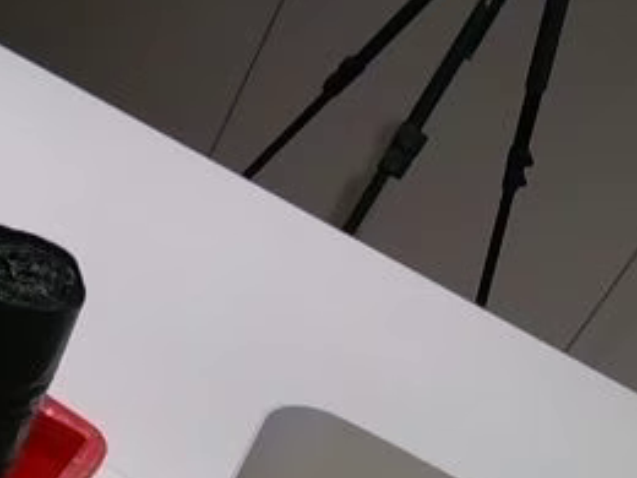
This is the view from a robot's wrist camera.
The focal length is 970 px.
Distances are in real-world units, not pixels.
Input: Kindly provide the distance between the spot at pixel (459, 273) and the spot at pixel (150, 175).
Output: 90.0 inches
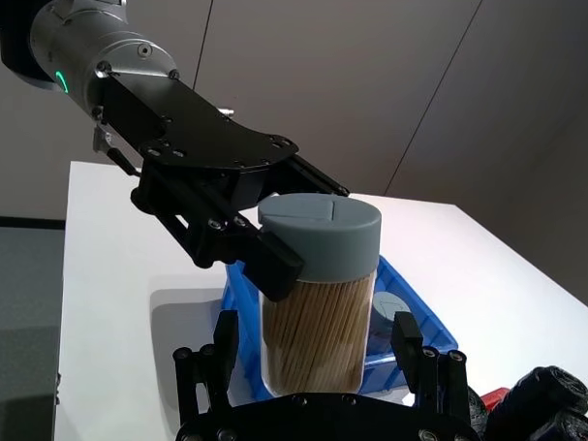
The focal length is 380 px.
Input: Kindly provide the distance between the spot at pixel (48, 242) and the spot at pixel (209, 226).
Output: 56.9 inches
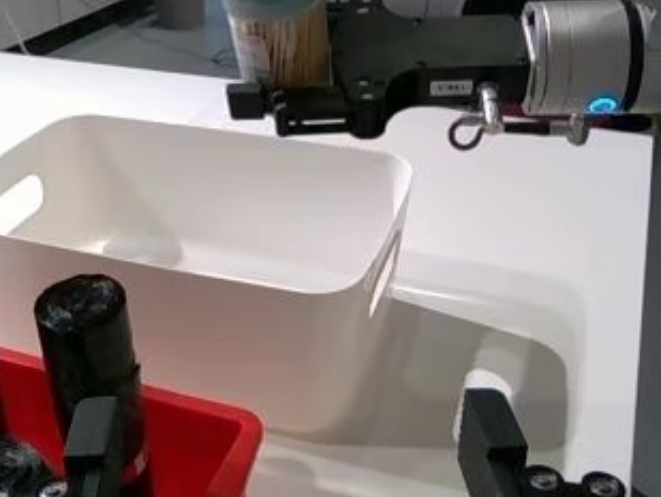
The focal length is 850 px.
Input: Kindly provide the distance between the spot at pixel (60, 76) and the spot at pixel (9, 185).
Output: 22.4 inches
